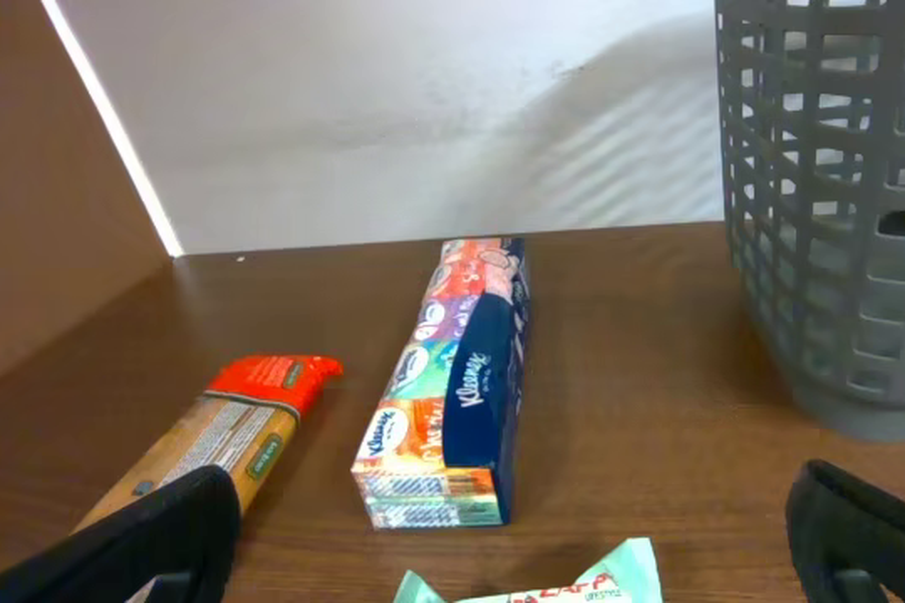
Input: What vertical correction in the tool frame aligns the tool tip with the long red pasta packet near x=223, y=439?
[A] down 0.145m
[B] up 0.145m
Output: A
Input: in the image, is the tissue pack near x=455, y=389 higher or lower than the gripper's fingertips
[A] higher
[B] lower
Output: A
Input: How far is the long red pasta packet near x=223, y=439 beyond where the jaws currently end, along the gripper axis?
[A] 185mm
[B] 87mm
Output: A
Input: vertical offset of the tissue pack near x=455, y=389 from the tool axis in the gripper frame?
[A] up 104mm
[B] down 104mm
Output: B
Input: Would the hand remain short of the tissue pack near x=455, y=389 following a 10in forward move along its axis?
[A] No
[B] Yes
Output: A
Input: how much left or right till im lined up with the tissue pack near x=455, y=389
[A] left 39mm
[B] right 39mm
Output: A
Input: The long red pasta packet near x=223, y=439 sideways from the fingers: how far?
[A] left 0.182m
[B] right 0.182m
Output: A
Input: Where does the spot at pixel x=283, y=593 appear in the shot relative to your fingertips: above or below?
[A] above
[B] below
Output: B
